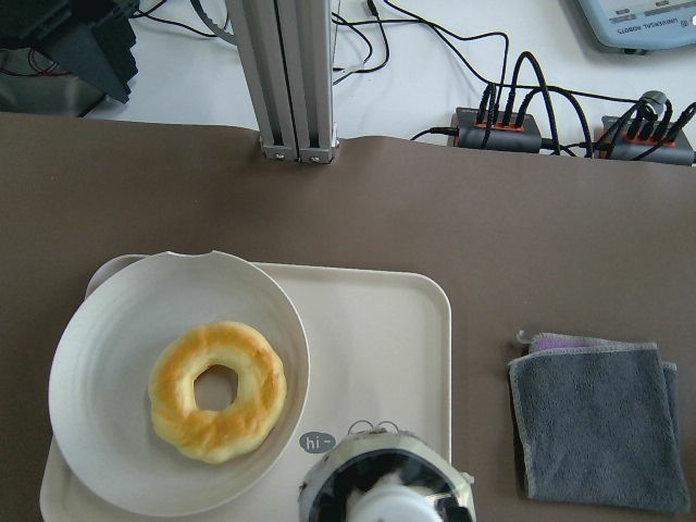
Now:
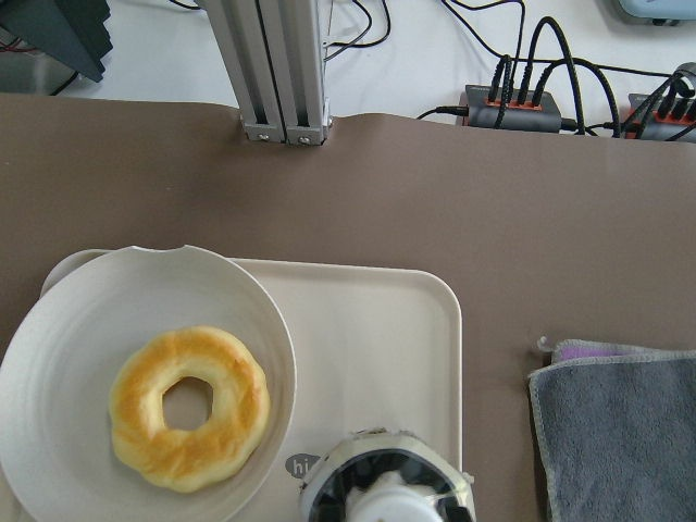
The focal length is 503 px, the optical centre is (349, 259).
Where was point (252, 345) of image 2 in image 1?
[271, 337]
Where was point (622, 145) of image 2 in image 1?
[592, 164]
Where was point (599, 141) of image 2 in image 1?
[572, 161]
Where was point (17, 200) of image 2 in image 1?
[61, 211]
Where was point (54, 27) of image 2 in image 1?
[89, 56]
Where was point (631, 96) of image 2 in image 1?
[604, 118]
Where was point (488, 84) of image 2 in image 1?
[477, 107]
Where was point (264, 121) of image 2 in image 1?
[281, 142]
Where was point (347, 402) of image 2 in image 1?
[353, 387]
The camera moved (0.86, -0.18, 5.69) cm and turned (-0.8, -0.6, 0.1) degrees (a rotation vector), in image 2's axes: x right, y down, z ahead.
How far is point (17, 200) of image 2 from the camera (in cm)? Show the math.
In image 1: (61, 211)
Lens distortion: small
With the camera's turn undone = (61, 211) rotated by (0.8, 0.6, -0.1) degrees = (67, 205)
Shift in x = 67 - 17 = 50 px
Pixels from centre = 67 - 349 = -282 px
Depth = (focal length * move right - pixels from centre * move ahead) / shift = (503 * 0.86 - (-282) * 5.69) / 50 = (432.58 - (-1604.58)) / 50 = 2037.16 / 50 = 40.7 cm
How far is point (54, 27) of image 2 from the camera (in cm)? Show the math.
In image 1: (89, 56)
Lens distortion: small
With the camera's turn undone = (89, 56) rotated by (0.8, 0.6, -0.1) degrees = (94, 49)
Shift in x = 94 - 54 = 40 px
Pixels from centre = 94 - 349 = -255 px
Depth = (focal length * move right - pixels from centre * move ahead) / shift = (503 * 0.86 - (-255) * 5.69) / 40 = (432.58 - (-1450.95)) / 40 = 1883.53 / 40 = 47.1 cm
